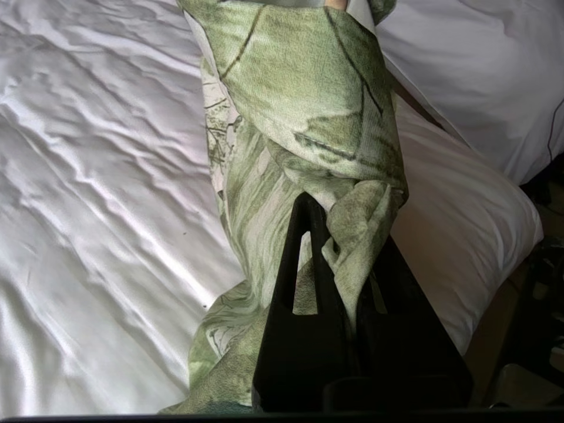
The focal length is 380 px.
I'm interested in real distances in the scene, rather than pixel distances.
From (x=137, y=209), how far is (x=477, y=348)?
0.480 metres

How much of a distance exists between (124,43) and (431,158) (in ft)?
1.813

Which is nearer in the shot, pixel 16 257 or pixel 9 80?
pixel 16 257

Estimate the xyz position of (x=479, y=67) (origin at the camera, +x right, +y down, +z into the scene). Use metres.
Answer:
(0.576, -0.420, 1.081)

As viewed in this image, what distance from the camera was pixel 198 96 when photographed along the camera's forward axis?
59.9 cm

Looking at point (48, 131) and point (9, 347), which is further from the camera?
point (48, 131)

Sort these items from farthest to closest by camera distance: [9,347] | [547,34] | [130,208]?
[547,34]
[130,208]
[9,347]

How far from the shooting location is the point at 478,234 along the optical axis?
563 millimetres

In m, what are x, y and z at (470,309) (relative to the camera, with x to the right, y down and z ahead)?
(0.254, 0.133, 0.497)

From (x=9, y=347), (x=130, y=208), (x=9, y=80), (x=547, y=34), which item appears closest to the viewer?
(x=9, y=347)

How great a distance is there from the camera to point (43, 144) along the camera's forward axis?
1.640 ft

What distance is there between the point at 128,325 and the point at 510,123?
1143mm

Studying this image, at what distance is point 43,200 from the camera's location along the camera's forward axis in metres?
0.452

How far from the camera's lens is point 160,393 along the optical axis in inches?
13.79

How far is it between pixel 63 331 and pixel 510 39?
47.42 inches

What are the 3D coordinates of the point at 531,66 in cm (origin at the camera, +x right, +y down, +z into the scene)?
(67.5, -39.4, 99.8)

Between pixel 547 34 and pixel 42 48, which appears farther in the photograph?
pixel 547 34

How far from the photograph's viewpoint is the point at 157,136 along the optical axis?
1.781ft

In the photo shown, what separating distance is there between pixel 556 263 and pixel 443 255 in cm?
15.1

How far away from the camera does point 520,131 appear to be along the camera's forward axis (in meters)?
1.074

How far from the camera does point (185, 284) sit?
42.6 centimetres

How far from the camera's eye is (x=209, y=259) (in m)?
0.452

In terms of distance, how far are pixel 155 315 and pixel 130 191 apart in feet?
0.545
